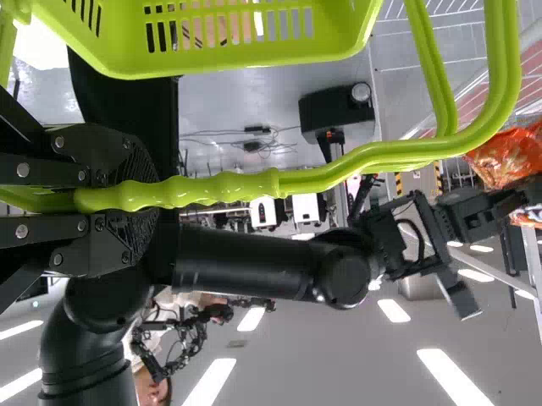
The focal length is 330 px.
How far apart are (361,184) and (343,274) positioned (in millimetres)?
2299

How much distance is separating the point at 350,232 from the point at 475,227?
147mm

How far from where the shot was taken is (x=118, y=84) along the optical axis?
1.12 metres

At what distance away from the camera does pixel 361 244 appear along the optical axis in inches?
16.92

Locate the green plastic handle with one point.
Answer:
(212, 188)

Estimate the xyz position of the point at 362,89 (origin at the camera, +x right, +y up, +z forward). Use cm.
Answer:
(67.8, 82.0, 245.6)

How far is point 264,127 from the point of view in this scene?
3.38m

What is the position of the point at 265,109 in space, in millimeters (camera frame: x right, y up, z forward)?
(-43, 794, 2924)

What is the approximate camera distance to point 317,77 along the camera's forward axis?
238.3cm

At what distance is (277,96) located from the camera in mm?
2658

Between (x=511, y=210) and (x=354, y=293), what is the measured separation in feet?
0.67

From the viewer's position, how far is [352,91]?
2.47 m

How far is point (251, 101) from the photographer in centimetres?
273.0

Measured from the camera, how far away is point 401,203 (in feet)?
1.44
